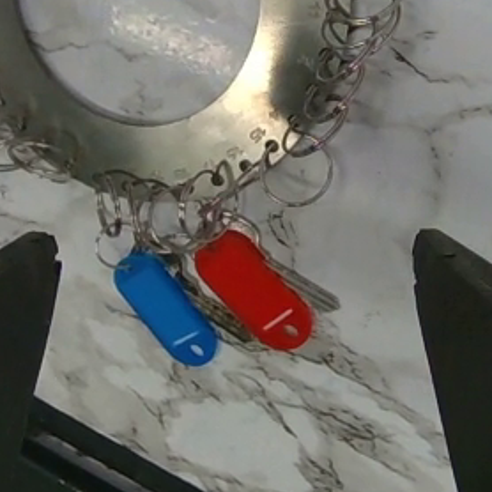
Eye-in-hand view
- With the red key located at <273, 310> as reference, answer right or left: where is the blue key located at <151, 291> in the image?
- left
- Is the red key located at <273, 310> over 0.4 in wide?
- yes
